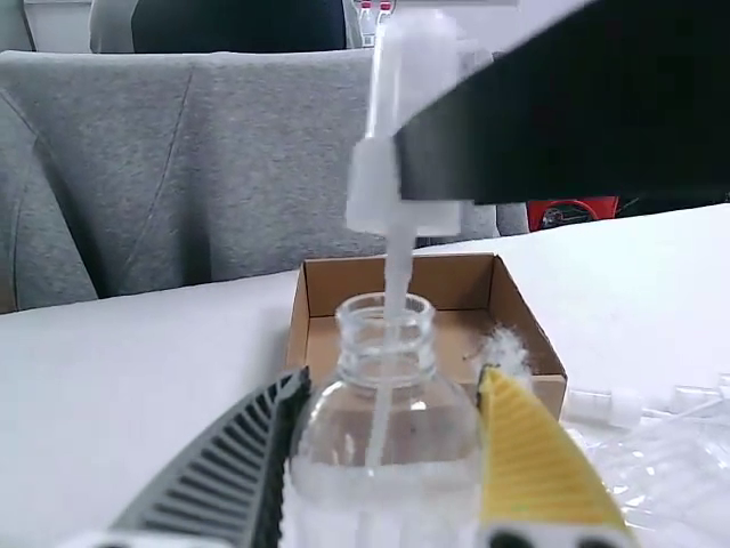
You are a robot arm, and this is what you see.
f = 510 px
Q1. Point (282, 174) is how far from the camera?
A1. About 48.2 centimeters.

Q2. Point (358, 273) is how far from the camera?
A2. About 44.8 centimeters.

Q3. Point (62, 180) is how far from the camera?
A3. About 46.6 centimeters.

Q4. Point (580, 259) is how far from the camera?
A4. About 50.5 centimeters.

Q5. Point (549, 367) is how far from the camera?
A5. About 30.6 centimeters.

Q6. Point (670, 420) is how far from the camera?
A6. About 31.7 centimeters.

